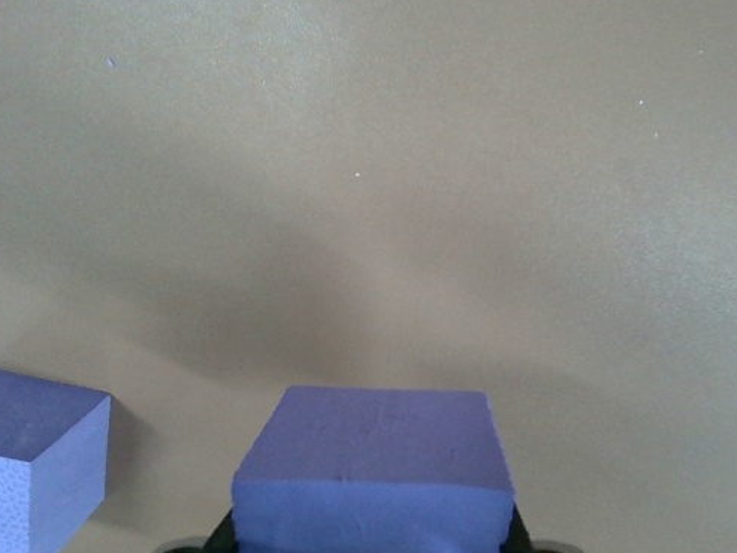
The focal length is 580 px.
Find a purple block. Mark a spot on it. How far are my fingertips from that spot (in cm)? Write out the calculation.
Where the fingertips would meet: at (378, 528), depth ≈ 16.4 cm
Purple block: at (374, 493), depth ≈ 11.7 cm
Ahead = object depth - fingertip depth = 11.7 - 16.4 = -4.7 cm
Right of the fingertips ≈ 0.2 cm
Down from the fingertips ≈ -2.5 cm
Total distance = √(ahead² + right² + down²) = √((-4.7)² + 0.2² + (-2.5)²) = 5.3 cm
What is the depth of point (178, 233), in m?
0.250
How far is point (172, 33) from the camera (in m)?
0.226
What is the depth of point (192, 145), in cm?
23.8
